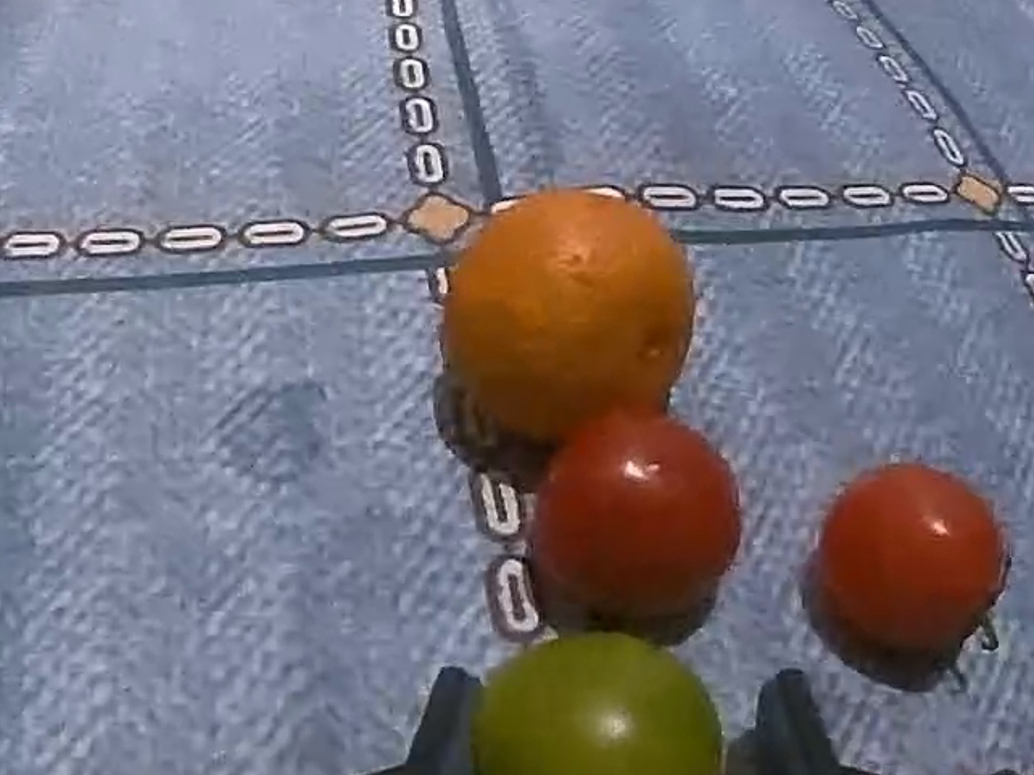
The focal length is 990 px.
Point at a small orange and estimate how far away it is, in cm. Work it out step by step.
Location: (575, 295)
Opposite edges: (443, 314), (693, 314)
Size in the image = 693 - 443 = 250 px
Actual size ≈ 3.7 cm
Depth = focal length · actual size / size in the image = 990 · 3.7 / 250 = 14.7 cm
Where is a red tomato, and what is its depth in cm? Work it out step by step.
Location: (638, 506)
Opposite edges: (536, 505), (740, 525)
Size in the image = √((740 - 536)² + (525 - 505)²) = 205 px
Actual size ≈ 2.7 cm
Depth = focal length · actual size / size in the image = 990 · 2.7 / 205 = 13.0 cm
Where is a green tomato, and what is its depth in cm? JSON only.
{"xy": [593, 738], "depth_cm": 10.7}
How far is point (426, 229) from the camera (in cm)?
18.4
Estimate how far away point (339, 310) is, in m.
0.168
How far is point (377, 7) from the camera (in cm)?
22.8
